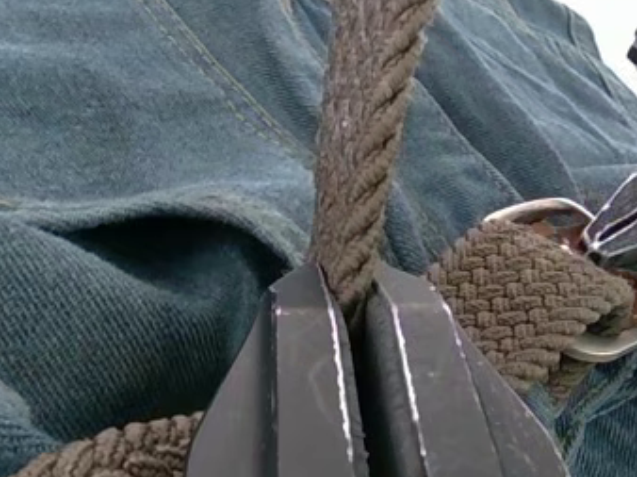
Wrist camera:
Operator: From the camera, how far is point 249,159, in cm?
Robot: About 17.9 centimetres.
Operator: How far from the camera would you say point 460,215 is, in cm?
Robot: About 20.5 centimetres.
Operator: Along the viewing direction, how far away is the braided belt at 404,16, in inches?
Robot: About 3.0 inches.
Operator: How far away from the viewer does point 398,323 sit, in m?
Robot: About 0.076 metres.
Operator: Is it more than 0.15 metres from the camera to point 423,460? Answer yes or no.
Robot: No.
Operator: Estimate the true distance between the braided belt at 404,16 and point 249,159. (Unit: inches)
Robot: About 4.2 inches.
